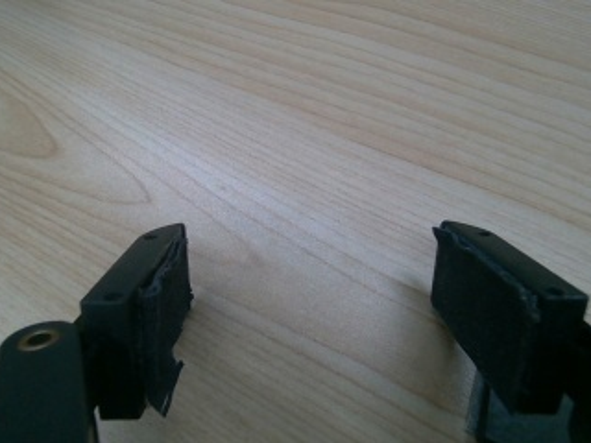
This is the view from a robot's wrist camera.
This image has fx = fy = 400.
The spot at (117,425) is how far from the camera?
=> Depth: 0.090 m.
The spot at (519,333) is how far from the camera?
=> Depth: 0.066 m.
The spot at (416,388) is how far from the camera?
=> Depth: 0.097 m.
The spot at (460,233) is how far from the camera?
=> Depth: 0.084 m.
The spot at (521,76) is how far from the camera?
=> Depth: 0.156 m.
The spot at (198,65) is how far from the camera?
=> Depth: 0.154 m.
